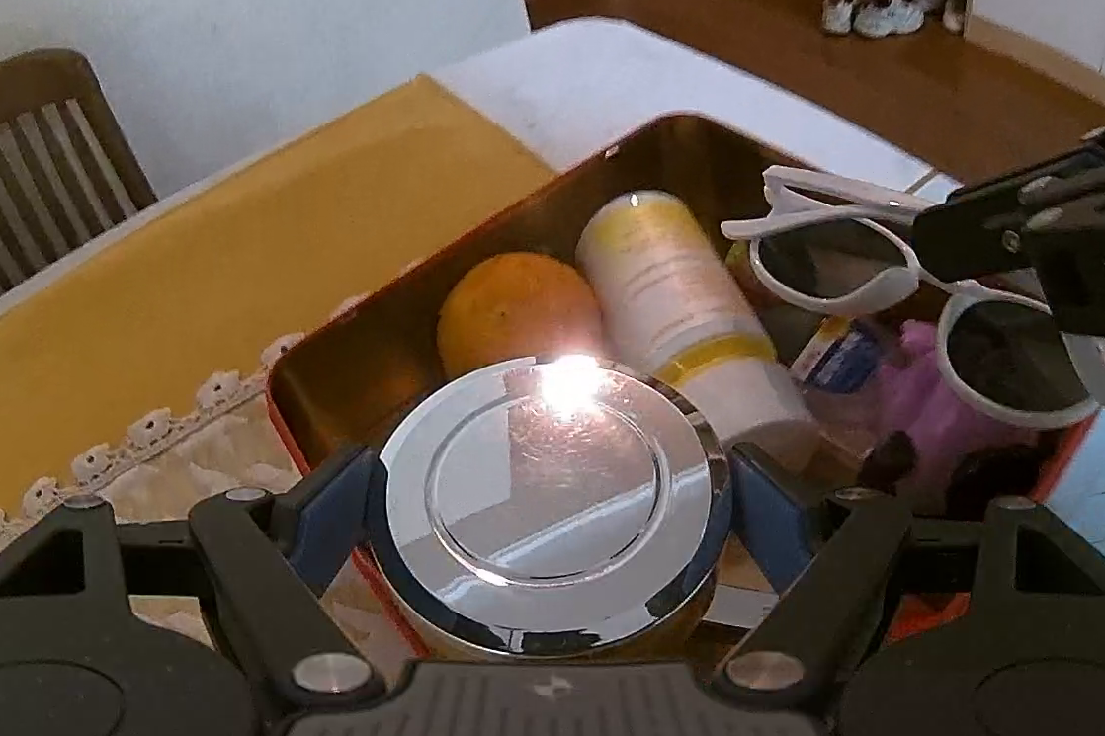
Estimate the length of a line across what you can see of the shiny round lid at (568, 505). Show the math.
Physical size ~ 6.6 cm
Edges: (385, 505), (730, 505)
Apparent size = 730 - 385 = 345 px
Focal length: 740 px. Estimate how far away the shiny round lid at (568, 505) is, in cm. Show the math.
Depth = focal length * physical size / apparent size = 740 * 6.6 / 345 = 14.2 cm
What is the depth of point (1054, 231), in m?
0.094
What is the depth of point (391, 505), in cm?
13.6
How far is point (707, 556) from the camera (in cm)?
12.4
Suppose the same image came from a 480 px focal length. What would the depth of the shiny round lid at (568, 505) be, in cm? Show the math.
Depth = focal length * physical size / apparent size = 480 * 6.6 / 345 = 9.2 cm
